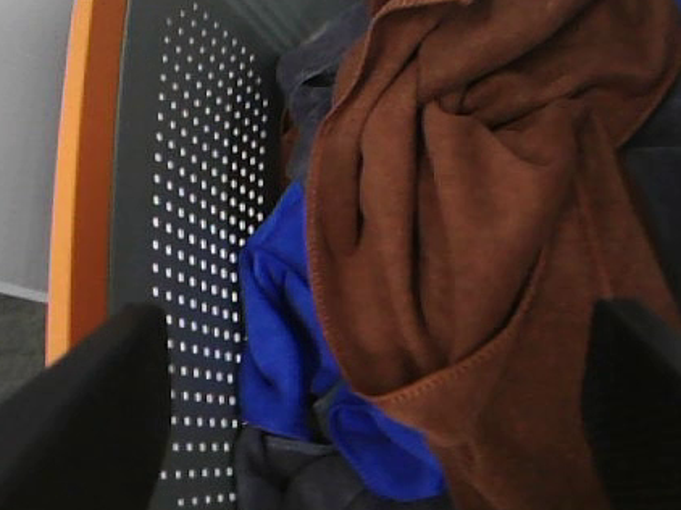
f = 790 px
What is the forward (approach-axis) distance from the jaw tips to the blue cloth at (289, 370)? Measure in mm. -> approximately 212 mm
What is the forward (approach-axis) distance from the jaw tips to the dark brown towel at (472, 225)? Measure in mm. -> approximately 158 mm
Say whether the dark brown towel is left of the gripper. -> no
